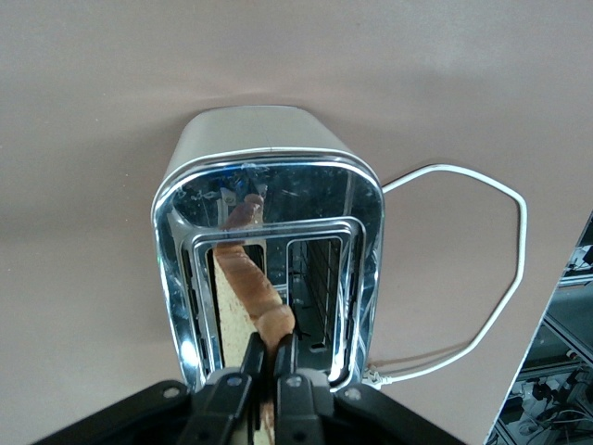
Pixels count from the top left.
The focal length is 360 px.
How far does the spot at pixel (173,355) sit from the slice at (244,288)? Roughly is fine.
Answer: 39 cm.
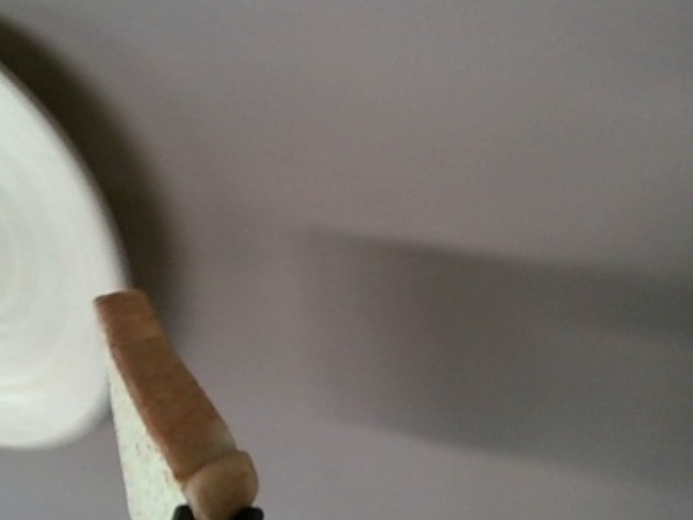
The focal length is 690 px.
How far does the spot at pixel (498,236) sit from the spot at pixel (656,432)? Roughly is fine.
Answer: 13 cm.
